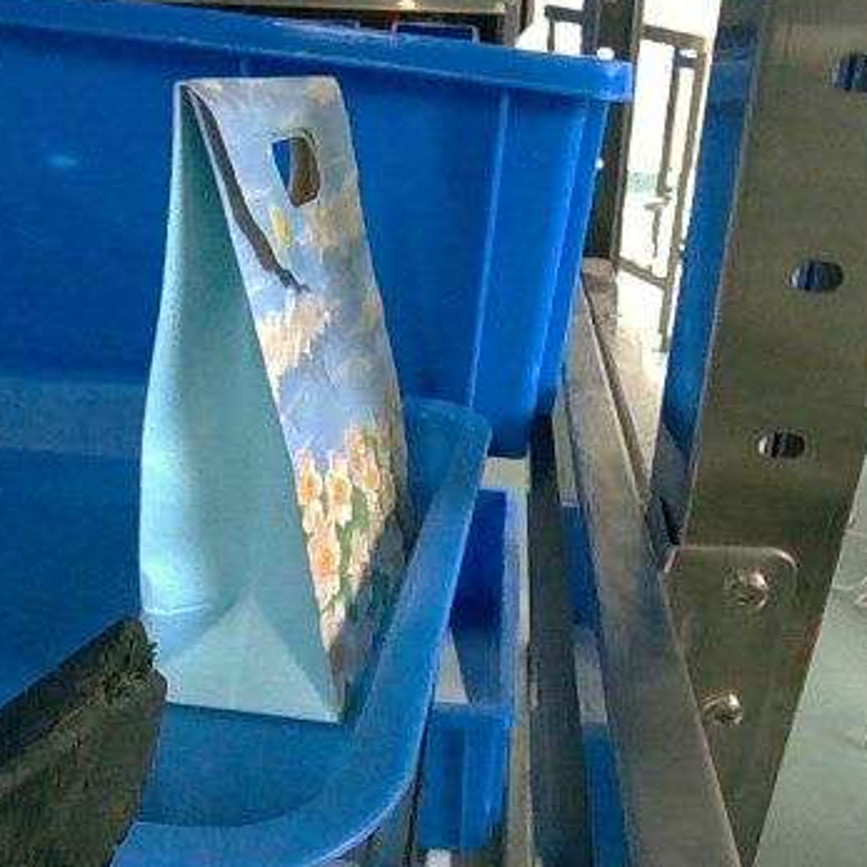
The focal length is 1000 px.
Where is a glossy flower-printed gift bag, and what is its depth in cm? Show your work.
Pixel: (276, 530)
Opposite edges: (274, 81), (274, 713)
Apparent size = 713 − 81 = 632 px
Actual size ≈ 16.1 cm
Distance = focal length × actual size / apparent size = 1000 × 16.1 / 632 = 25.5 cm
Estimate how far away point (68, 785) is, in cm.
8.0
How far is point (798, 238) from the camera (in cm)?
24.4
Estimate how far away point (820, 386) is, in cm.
26.3
